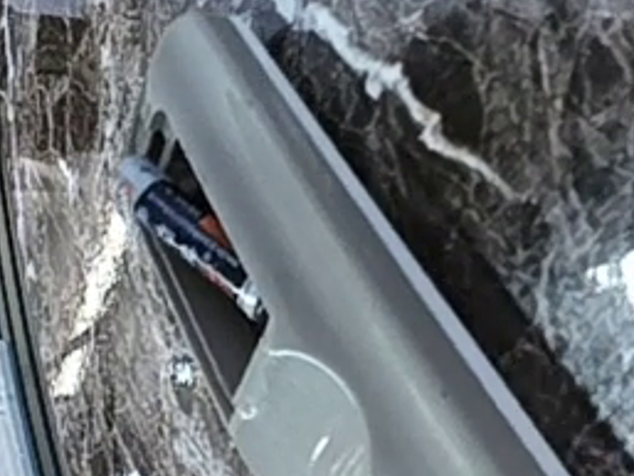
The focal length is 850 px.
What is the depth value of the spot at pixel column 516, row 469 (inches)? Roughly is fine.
4 inches
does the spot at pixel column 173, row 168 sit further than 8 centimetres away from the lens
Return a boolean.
True
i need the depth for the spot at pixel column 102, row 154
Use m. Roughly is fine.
0.26 metres
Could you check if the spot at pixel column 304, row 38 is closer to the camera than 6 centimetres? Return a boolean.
False
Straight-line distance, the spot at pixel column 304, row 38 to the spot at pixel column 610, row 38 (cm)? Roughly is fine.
7 centimetres
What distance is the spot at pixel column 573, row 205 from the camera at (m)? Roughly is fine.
0.10 metres
